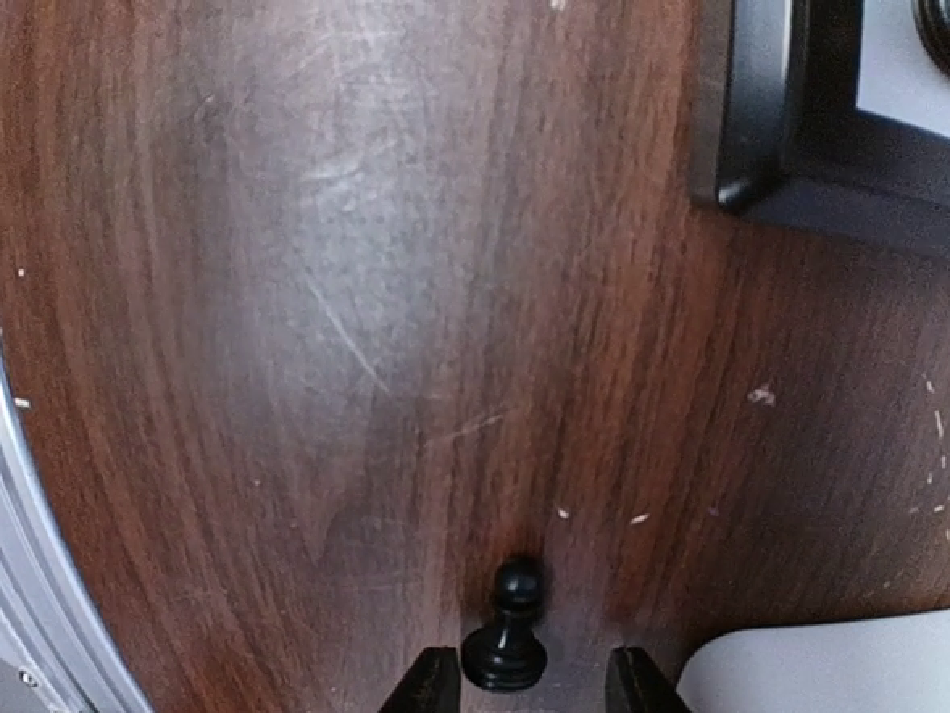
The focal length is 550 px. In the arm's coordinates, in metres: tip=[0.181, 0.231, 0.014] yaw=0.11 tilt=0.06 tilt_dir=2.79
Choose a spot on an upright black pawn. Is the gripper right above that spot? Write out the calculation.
Upright black pawn: pixel (510, 626)
Going straight down, the gripper lands at: (533, 670)
Offset right in the picture ≈ -0.004 m
Offset up in the picture ≈ 0.009 m
Picture right, in the arm's axes = (cos(yaw), sin(yaw)) = (cos(0.11), sin(0.11)) = (0.994, 0.110)
Picture up, in the arm's axes = (-sin(yaw), cos(yaw)) = (-0.110, 0.994)
Move = offset right × picture right + offset up × picture up = -0.004 × (0.994, 0.110) + 0.009 × (-0.110, 0.994) = (-0.005, 0.009) m
New position = tip + move = (0.181, 0.231) + (-0.005, 0.009) = (0.176, 0.240) m
Length of the move = √((-0.005)² + 0.009²) = 0.010 m
Lined up (within 0.02 m)? 0.010 < 0.02, so yes
